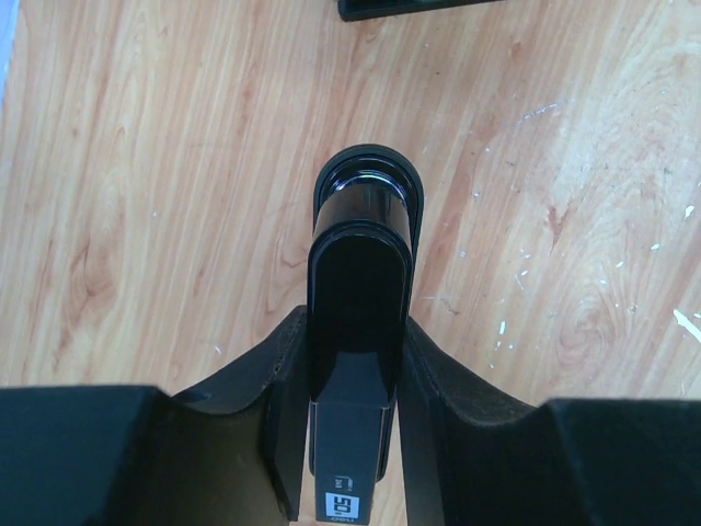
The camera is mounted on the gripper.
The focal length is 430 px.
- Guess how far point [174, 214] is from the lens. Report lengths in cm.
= 35.2
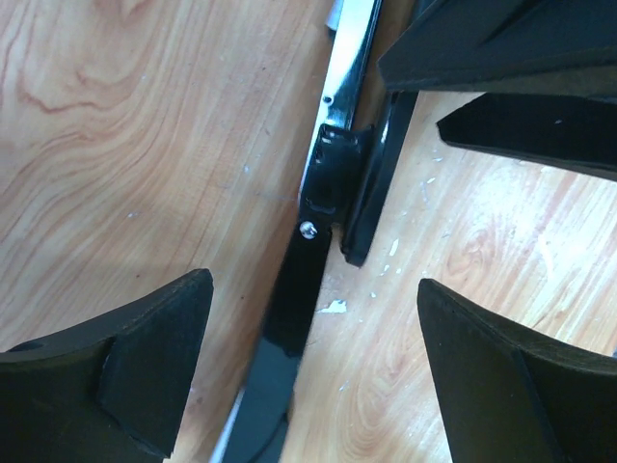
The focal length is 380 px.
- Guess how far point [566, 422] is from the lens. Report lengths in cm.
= 6.1
